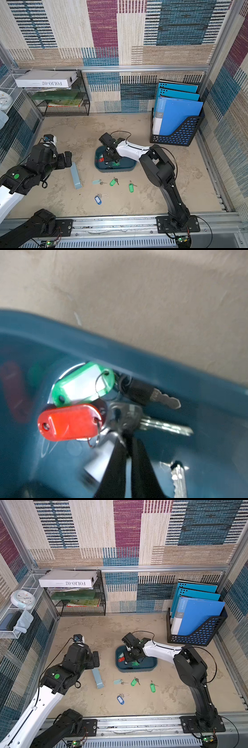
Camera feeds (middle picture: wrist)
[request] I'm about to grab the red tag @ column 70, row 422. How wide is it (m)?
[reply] 0.022 m
